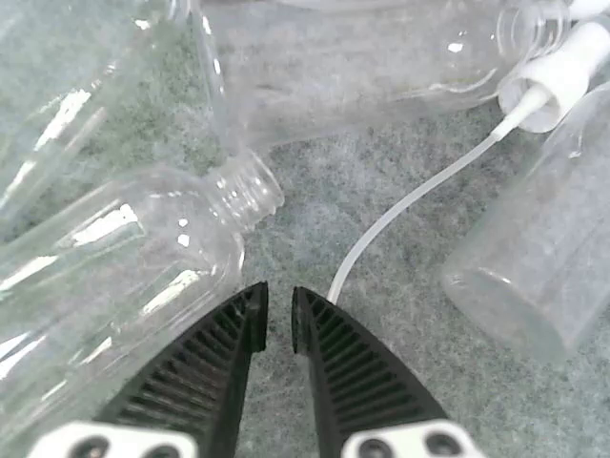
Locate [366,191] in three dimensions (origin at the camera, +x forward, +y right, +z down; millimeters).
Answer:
(147, 18, -13)

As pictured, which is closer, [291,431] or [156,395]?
[156,395]

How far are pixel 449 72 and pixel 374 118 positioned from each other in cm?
3.4

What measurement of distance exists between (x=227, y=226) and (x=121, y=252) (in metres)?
0.032

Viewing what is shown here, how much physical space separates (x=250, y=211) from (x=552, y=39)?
0.131 m

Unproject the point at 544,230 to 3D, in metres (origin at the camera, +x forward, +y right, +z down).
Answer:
(0.158, 0.085, 0.000)

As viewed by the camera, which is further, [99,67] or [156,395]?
[99,67]

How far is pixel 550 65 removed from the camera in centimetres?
14.1

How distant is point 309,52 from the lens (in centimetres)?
14.6

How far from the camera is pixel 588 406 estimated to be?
15.8 centimetres

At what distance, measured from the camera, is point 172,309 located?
0.132 meters

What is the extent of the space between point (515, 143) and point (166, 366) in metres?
0.138

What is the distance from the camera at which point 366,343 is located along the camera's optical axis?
0.341 ft

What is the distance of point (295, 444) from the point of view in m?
0.137

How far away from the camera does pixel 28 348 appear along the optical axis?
0.401 feet

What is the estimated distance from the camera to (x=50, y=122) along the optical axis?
12.9 centimetres

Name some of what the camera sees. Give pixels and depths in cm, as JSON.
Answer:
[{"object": "bottle", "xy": [114, 258], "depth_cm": 13.0}]

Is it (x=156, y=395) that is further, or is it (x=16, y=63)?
(x=16, y=63)
